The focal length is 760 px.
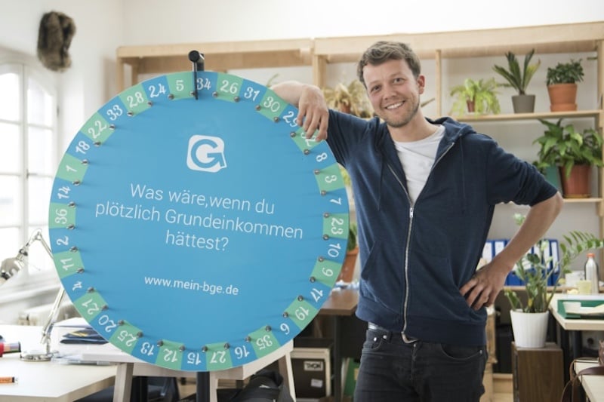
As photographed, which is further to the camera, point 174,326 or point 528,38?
point 528,38

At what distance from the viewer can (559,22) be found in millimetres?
5922

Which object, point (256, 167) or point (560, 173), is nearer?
point (256, 167)

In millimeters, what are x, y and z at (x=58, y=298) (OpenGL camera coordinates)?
(-925, -370, -2893)

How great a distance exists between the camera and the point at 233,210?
1317 mm

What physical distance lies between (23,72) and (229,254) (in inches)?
177

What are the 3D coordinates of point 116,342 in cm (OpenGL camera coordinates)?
(-33, -25, -134)

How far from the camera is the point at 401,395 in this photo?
75.5 inches

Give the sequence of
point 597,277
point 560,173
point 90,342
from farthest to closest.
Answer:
point 560,173
point 597,277
point 90,342

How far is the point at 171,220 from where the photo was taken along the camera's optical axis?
1338 mm

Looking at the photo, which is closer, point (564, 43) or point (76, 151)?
point (76, 151)

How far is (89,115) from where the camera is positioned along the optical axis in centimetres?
595

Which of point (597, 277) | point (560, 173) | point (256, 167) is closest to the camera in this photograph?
point (256, 167)

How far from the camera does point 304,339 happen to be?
4.91 metres

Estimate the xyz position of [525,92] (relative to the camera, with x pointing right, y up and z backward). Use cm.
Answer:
(172, 84, -586)

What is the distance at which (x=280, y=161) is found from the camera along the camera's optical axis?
134 cm

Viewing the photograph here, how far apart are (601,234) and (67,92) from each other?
13.9 feet

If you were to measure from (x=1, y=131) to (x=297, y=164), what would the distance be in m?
4.22

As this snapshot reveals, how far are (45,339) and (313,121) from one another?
2006 millimetres

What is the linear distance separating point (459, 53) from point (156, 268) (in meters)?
4.98

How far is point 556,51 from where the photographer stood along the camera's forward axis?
592cm

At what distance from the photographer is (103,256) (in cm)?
136
